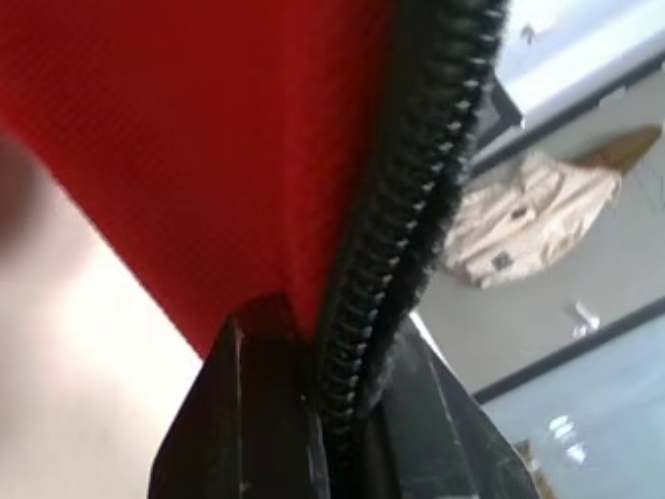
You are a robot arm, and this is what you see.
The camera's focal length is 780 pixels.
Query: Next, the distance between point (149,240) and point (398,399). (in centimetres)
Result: approx 3.9 cm
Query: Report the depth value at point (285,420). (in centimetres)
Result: Somewhere near 6.3 cm.
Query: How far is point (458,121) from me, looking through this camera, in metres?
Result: Close to 0.070 m.
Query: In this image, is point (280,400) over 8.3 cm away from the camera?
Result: No.
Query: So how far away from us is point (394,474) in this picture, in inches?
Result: Around 2.5 in.
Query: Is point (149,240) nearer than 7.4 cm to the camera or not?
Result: No.
